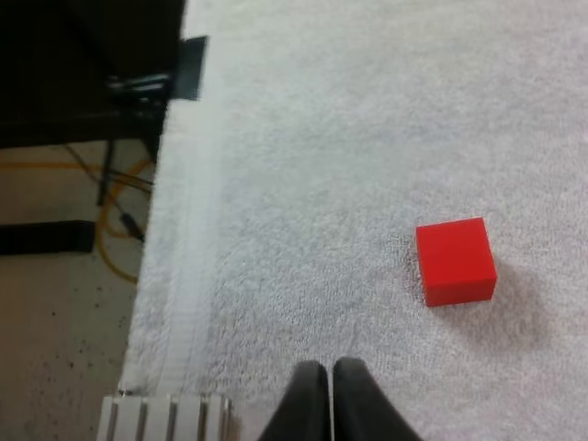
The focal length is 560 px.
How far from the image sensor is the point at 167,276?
389 millimetres

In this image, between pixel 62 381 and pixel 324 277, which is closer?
pixel 324 277

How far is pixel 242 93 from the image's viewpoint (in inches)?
17.80

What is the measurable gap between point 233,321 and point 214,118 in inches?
6.76

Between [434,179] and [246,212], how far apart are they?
0.434 ft

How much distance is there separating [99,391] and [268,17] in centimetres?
98.4

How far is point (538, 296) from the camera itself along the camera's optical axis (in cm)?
32.9

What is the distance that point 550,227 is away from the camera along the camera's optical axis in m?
0.347

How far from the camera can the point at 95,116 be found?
526mm

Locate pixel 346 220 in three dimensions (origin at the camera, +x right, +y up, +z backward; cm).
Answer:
(2.8, 0.7, -37.9)

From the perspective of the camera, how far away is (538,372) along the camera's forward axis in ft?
1.019

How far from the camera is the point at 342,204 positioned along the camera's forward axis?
386 millimetres

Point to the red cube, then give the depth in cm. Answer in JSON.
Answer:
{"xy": [456, 262], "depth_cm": 30.9}

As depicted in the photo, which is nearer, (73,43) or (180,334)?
(180,334)

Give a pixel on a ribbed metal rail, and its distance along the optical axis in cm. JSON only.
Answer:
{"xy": [165, 415], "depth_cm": 32.9}

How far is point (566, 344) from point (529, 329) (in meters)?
0.020

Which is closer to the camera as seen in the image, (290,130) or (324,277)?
(324,277)

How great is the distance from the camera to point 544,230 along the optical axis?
1.139 feet

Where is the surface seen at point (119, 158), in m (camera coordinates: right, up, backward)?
(-0.487, 0.190, -1.479)
